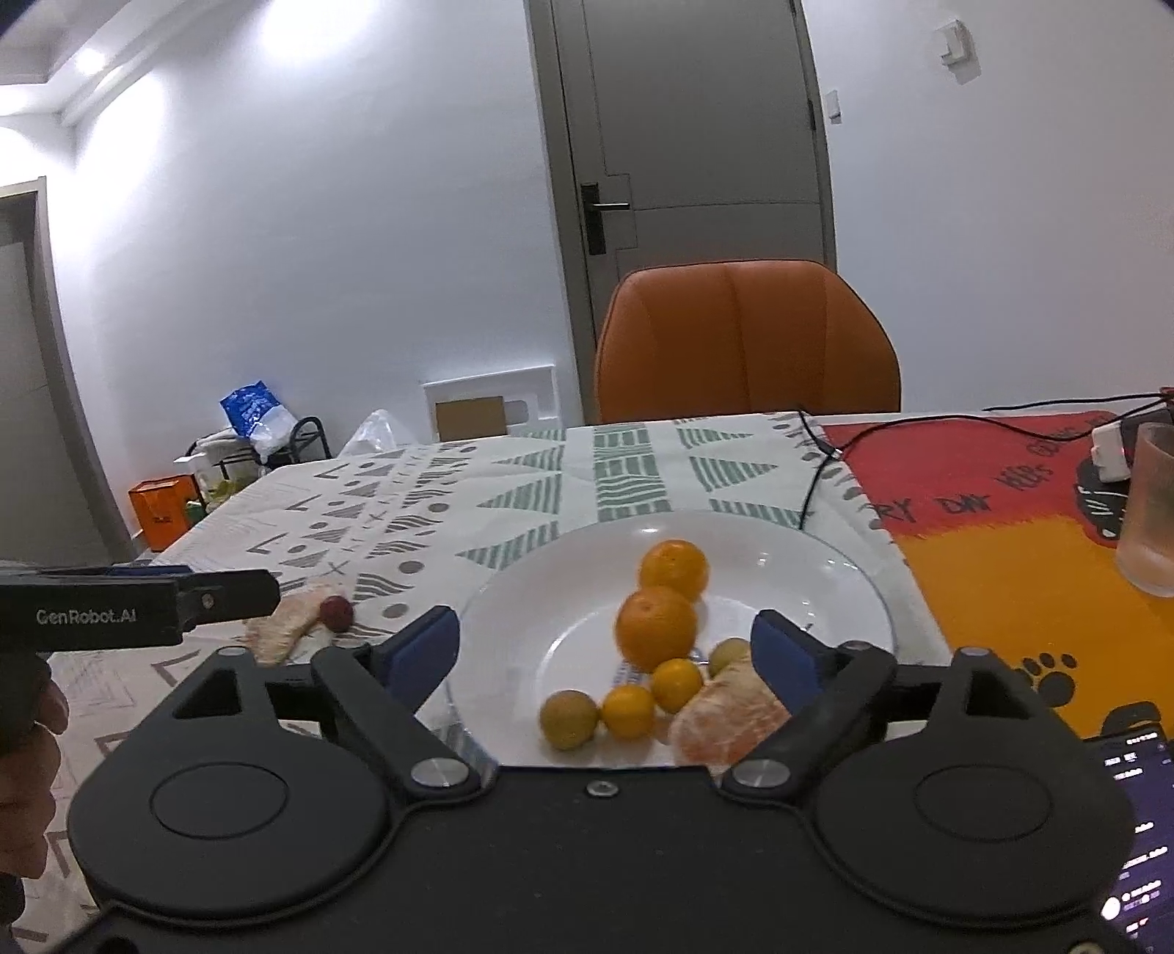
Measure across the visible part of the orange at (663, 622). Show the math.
Physical size ≈ 4.0 cm
Edge pixels: (617, 643), (693, 609)
Size in the image = sqrt((693 - 617)^2 + (643 - 609)^2) = 83 px
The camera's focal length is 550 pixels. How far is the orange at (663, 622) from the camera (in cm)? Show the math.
Depth = focal length * physical size / size in the image = 550 * 4.0 / 83 = 26.5 cm
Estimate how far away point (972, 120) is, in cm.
68.3
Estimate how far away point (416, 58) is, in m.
1.346
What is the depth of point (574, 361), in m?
1.786
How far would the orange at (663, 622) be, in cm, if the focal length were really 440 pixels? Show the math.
Depth = focal length * physical size / size in the image = 440 * 4.0 / 83 = 21.2 cm
